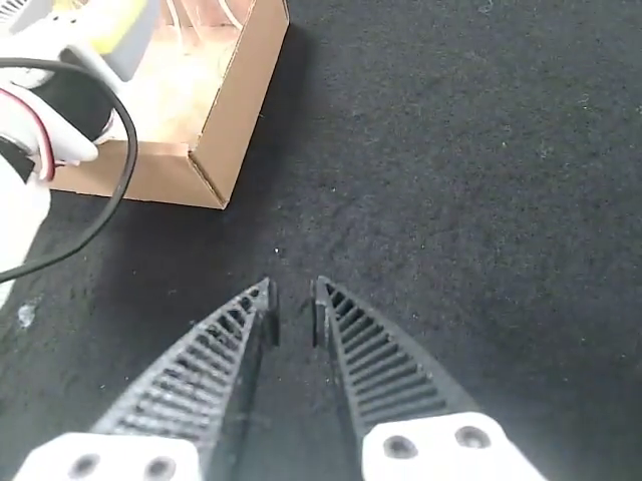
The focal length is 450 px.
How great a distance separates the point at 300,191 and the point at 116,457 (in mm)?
171

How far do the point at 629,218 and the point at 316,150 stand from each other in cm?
14.7

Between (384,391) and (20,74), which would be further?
(20,74)

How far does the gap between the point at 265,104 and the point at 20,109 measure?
134mm

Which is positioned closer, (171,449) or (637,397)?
(171,449)

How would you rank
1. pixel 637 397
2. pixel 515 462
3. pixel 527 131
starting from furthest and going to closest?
pixel 527 131 > pixel 637 397 > pixel 515 462

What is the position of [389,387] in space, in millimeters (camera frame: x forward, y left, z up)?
(88, -14, -30)

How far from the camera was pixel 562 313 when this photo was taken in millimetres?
184

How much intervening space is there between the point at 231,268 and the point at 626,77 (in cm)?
21.7

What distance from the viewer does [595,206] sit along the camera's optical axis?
200 millimetres

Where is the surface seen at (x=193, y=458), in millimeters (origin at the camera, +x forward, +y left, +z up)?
(77, 20, -37)

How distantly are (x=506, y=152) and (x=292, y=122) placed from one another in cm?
11.3

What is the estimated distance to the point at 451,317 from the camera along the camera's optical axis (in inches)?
7.55

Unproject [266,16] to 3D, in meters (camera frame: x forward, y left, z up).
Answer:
(0.240, 0.025, 0.115)

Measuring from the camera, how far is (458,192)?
0.22 m

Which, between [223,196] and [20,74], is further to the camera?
[223,196]

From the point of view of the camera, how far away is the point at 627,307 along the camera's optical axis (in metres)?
0.18

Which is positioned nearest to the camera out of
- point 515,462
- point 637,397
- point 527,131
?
point 515,462

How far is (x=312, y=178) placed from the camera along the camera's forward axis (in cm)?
23.7

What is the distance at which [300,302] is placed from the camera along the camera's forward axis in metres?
0.21

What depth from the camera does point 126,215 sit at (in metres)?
0.25

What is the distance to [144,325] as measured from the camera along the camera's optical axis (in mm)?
220

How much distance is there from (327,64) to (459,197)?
0.12 metres
